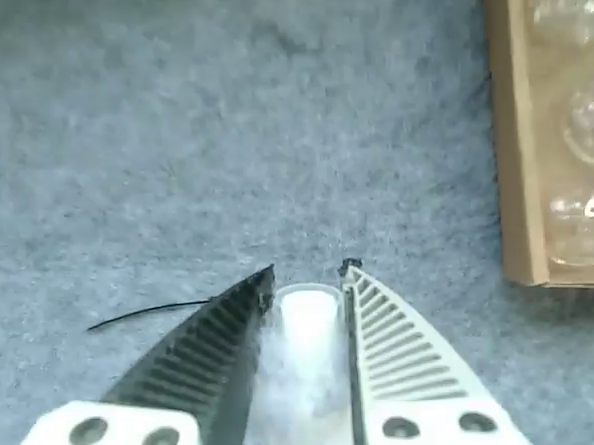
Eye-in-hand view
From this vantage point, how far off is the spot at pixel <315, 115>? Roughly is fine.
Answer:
23cm
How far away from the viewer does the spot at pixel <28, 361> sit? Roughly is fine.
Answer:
26cm
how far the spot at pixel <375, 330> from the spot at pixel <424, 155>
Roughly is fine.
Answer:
13cm
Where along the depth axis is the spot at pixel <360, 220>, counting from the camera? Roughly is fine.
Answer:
22cm
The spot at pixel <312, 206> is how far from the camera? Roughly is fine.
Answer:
23cm
